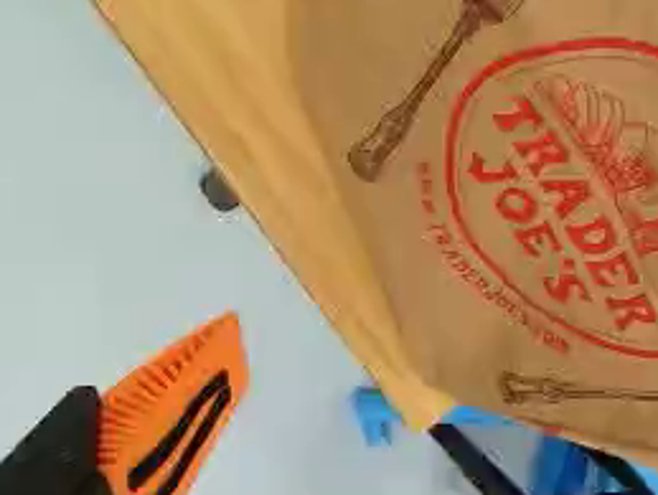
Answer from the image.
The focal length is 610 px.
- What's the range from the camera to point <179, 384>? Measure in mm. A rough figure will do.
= 160
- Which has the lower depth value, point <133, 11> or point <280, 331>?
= point <133, 11>
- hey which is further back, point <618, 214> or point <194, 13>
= point <194, 13>
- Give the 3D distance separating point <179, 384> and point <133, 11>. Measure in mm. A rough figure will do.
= 272
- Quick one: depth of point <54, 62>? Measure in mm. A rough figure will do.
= 997
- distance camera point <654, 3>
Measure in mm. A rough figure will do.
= 205
